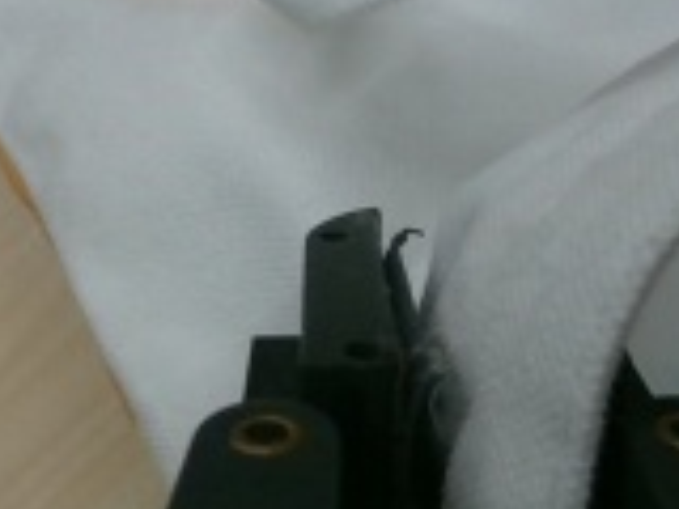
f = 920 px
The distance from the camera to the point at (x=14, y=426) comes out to 19 cm.
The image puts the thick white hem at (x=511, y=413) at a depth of 8 cm.
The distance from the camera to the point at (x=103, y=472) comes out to 18 cm.
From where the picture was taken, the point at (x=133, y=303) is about 17 cm away.
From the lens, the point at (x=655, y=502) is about 7 cm away.
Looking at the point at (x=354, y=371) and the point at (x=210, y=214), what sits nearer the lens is the point at (x=354, y=371).
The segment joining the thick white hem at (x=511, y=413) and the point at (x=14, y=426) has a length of 14 cm.
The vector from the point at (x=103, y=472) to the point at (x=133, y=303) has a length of 4 cm.
